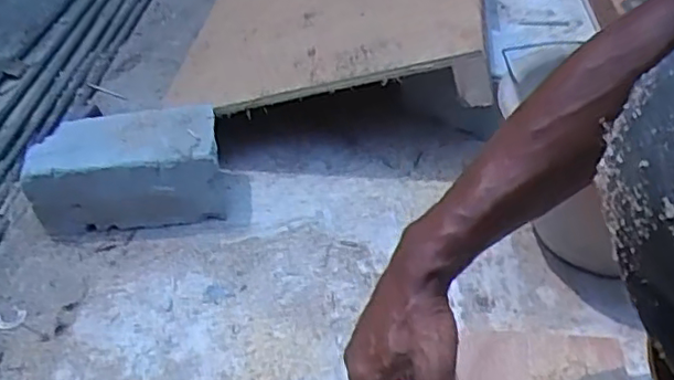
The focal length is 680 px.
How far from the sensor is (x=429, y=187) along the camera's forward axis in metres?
0.83

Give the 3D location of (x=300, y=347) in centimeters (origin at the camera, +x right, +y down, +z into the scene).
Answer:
(-3.6, 15.5, 66.5)

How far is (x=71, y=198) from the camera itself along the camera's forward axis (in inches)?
30.05

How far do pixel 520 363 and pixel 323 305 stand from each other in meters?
0.20

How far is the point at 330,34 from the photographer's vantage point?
35.34 inches

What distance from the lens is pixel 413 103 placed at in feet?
2.61

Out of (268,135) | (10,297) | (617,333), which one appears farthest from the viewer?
(268,135)

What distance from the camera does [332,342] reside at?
66.5cm

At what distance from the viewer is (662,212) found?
26.1cm

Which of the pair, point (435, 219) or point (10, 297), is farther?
point (10, 297)

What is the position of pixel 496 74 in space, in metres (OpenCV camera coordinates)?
(0.190, -0.137, 0.803)

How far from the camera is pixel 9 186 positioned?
0.86m

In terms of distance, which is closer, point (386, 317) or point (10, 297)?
point (386, 317)

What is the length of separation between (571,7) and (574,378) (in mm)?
724

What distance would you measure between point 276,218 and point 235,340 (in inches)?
6.98

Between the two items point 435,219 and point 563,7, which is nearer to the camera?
point 435,219

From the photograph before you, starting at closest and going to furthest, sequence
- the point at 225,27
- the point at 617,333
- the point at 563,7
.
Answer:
1. the point at 617,333
2. the point at 225,27
3. the point at 563,7

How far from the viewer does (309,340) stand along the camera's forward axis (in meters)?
0.67

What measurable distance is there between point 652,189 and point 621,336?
0.43 m

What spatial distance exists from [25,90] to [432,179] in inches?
25.93

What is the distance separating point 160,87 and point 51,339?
1.464 feet

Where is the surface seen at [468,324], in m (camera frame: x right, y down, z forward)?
(0.130, 0.133, 0.668)

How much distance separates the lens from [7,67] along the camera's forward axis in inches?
43.24
